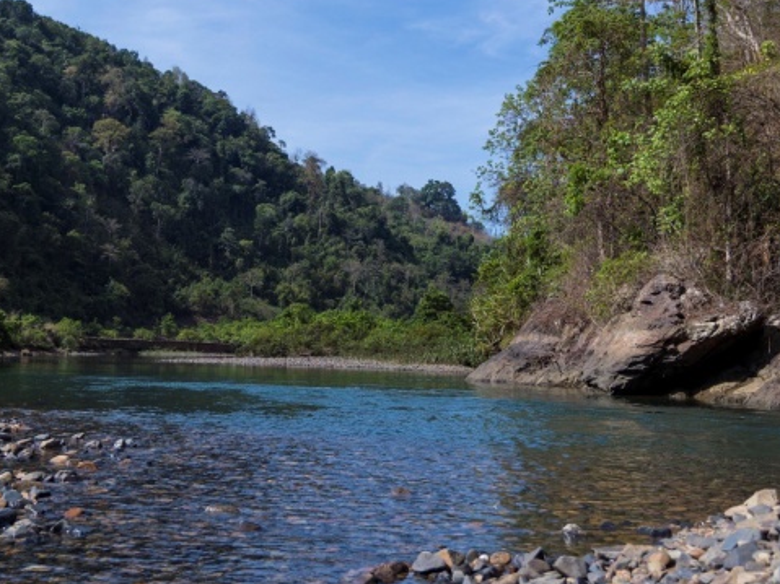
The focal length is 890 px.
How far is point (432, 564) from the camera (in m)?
6.902
